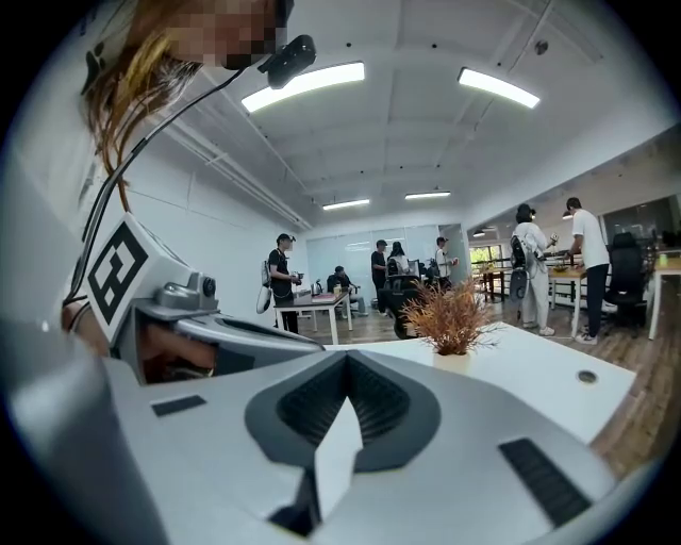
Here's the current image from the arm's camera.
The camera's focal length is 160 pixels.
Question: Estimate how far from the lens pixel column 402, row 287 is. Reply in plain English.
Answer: It's roughly 4.0 feet from the lens.

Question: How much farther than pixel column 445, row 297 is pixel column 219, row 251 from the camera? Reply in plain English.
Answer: Around 6.1 feet deeper.

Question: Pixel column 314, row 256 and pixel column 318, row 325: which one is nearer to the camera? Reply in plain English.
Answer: Pixel column 318, row 325, by the look of it.

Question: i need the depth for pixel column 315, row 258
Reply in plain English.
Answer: I'd say 16.4 feet.

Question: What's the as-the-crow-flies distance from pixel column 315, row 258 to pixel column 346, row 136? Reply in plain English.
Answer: About 11.1 feet, straight-line.

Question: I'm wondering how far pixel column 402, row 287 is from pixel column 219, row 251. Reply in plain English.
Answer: It's about 8.7 feet.

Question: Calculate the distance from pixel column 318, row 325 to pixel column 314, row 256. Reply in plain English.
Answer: My estimate is 7.7 feet.

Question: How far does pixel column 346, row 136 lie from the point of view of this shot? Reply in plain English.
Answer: Estimated at 8.5 feet.

